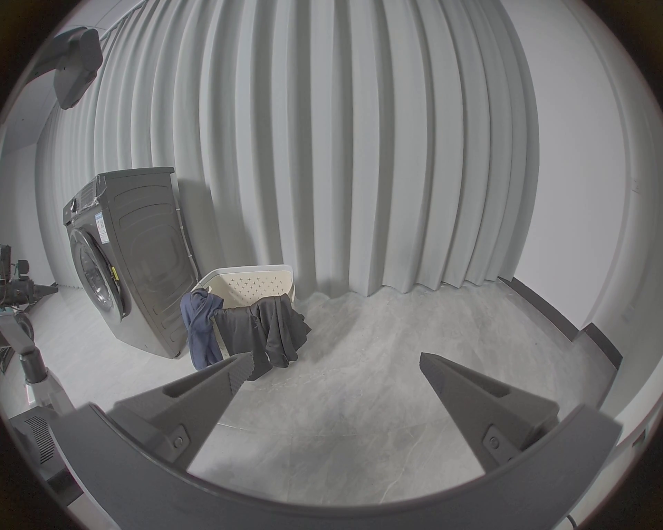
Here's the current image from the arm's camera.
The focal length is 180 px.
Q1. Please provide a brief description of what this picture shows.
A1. The picture shows a wide-angle view of a room with a grey front-loading washing machine, a light-coloured basket with dark clothes draped over it, a long pale curtain and two gripper jaws in the foreground.

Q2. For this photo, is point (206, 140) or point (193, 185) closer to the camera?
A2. point (206, 140)

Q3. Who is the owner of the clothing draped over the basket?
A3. The owner of the clothing cannot be determined from the photo.

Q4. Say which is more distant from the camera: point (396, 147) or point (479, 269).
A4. point (479, 269)

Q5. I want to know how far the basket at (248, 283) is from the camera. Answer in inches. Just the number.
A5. 29.7

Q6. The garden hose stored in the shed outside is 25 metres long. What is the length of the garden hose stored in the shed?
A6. The garden hose is stated to be 25 metres long.

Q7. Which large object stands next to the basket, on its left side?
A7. A grey front-loading washing machine stands to the left of the basket.

